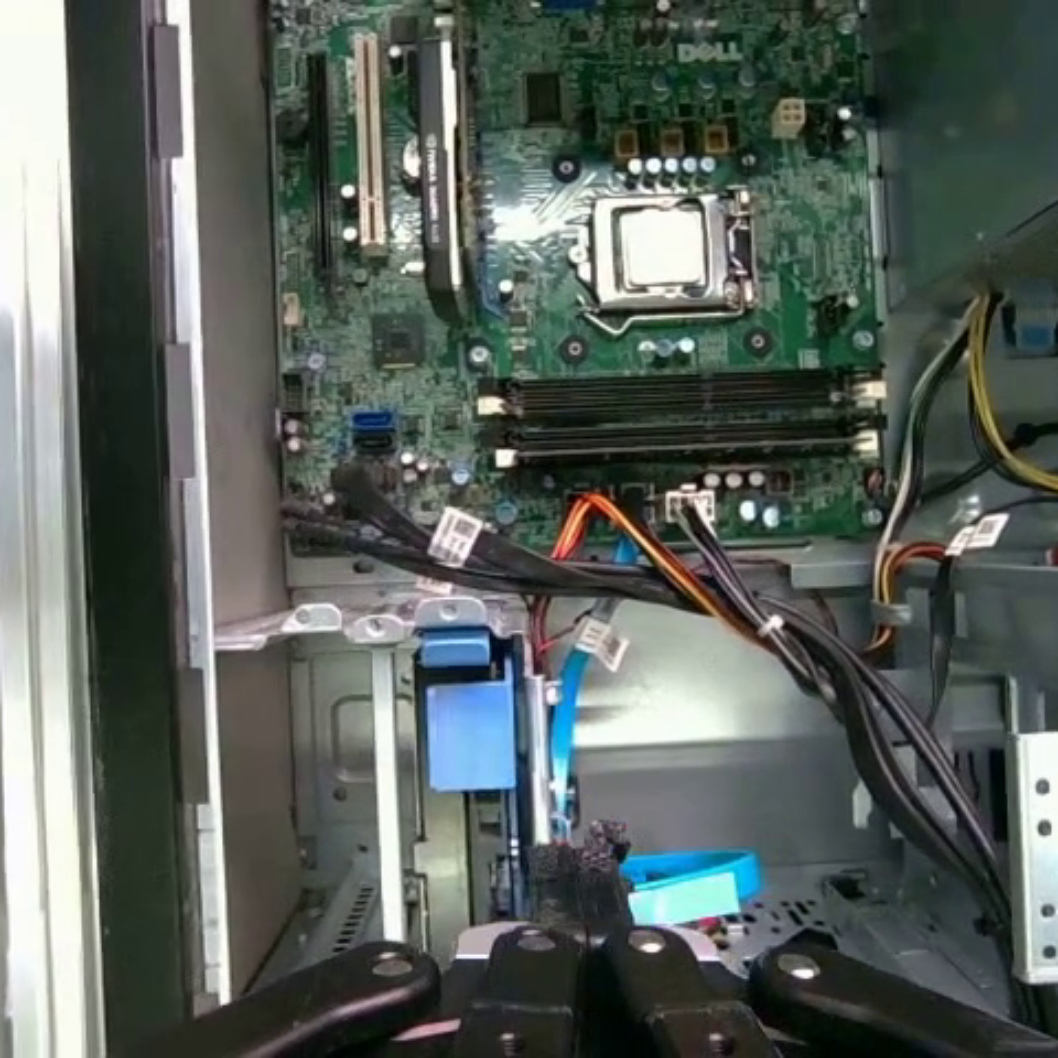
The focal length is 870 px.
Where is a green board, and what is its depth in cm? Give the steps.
Position in the image: (574, 87)
Endpoints: (280, 277), (871, 261)
Size in the image = sqrt((871 - 280)^2 + (277 - 261)^2) = 591 px
Actual size ≈ 24.2 cm
Distance = focal length * actual size / size in the image = 870 * 24.2 / 591 = 35.6 cm
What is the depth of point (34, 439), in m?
0.374
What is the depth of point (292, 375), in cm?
34.5
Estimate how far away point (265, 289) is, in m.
0.345
